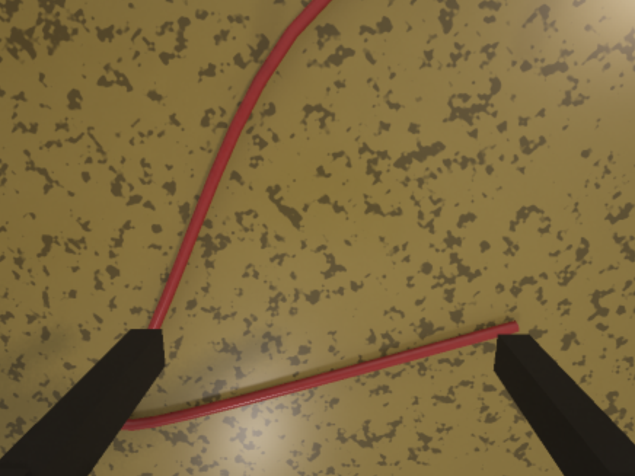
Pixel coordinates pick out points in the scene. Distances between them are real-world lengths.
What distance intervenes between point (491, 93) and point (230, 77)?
0.429ft

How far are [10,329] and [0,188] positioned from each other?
0.08 m

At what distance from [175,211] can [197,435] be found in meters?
0.14

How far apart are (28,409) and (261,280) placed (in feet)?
0.55

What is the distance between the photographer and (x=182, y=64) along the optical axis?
21.5 cm

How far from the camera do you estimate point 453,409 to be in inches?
10.03

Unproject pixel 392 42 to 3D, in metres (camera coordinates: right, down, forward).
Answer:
(0.037, -0.095, 0.209)

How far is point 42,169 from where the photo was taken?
0.753ft

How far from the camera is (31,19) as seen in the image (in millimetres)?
213

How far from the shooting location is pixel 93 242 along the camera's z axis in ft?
0.78

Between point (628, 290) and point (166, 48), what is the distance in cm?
27.7

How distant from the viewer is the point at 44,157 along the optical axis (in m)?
0.23

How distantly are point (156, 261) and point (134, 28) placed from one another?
0.389 ft

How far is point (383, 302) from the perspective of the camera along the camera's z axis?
0.24 metres

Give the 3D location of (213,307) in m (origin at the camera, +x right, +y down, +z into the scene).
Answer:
(-0.059, 0.040, 0.245)

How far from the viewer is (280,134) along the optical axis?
221mm

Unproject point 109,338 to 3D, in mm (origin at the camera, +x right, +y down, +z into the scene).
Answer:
(-120, 58, 251)

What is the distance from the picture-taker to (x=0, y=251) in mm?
241
